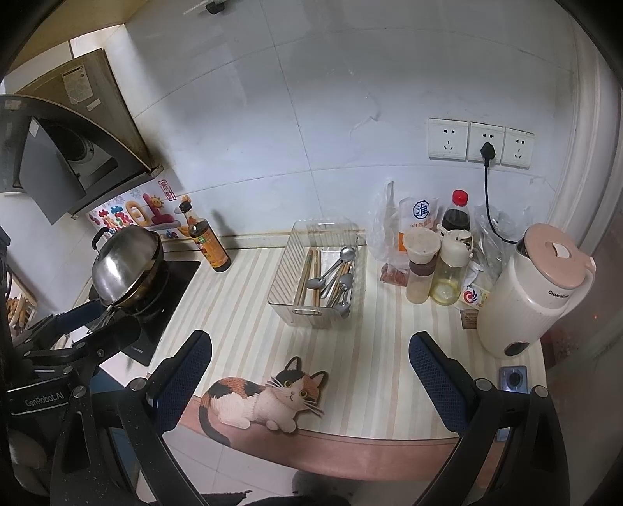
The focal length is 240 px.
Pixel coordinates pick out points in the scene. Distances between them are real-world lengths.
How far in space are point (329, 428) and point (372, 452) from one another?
0.313ft

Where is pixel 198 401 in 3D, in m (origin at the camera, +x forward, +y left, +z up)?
(0.451, 0.260, -0.319)

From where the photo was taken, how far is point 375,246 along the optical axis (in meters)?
0.503

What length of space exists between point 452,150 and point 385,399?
0.516 meters

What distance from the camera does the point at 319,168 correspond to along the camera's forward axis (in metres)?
0.520

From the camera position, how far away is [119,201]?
2.396 feet

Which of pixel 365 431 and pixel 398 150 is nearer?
pixel 365 431

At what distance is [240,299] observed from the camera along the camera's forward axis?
24.83 inches

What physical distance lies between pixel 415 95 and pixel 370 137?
136 mm

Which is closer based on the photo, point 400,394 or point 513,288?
point 513,288

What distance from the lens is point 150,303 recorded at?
623mm

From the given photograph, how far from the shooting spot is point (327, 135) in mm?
451

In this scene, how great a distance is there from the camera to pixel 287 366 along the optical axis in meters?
0.478

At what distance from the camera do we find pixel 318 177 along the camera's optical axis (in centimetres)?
53.9

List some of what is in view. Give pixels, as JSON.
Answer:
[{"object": "cream electric kettle", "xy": [534, 288]}]

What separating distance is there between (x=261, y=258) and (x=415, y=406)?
57.3 centimetres

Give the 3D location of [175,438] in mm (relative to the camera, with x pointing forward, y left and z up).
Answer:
(1010, 828, -1065)
